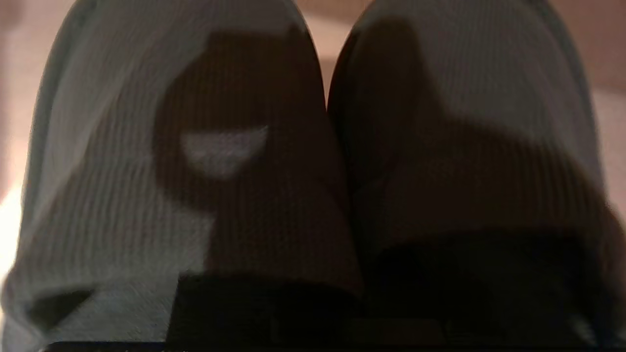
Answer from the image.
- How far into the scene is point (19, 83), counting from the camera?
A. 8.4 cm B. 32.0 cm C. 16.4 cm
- B.
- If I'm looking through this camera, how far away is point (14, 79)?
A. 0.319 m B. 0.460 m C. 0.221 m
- A.
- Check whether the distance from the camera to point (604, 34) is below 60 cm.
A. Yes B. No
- A.
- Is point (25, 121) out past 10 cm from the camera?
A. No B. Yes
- B.
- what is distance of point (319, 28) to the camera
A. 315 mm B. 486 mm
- A.
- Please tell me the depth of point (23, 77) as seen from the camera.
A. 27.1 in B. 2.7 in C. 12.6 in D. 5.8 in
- C.
